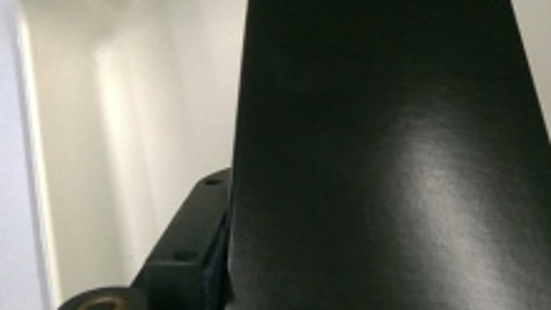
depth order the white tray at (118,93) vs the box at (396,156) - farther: the white tray
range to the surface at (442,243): 7.7 cm
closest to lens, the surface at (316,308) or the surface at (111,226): the surface at (316,308)
